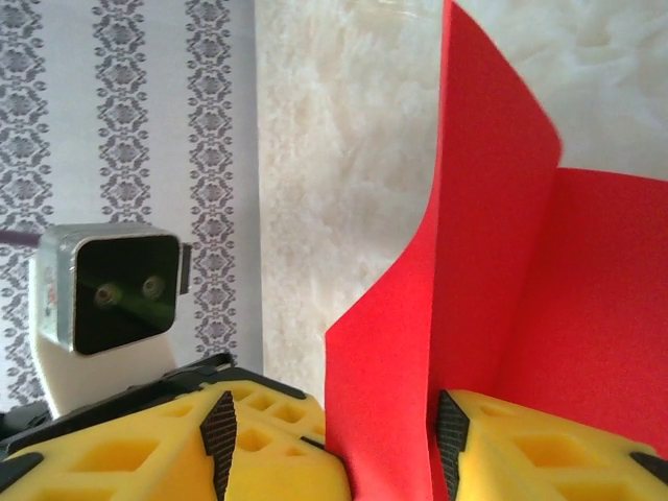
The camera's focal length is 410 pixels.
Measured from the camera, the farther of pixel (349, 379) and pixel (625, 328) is pixel (625, 328).
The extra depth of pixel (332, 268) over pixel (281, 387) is 10.0 inches.
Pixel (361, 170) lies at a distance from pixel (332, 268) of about 4.3 inches.
